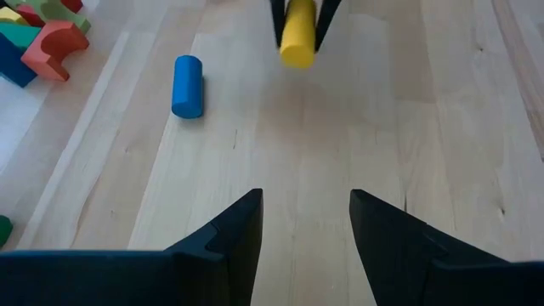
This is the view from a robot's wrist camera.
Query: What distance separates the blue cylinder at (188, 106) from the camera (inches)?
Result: 10.5
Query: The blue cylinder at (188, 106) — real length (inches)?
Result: 2.6
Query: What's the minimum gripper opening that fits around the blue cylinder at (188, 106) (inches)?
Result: 1.1
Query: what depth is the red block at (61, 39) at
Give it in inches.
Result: 12.0
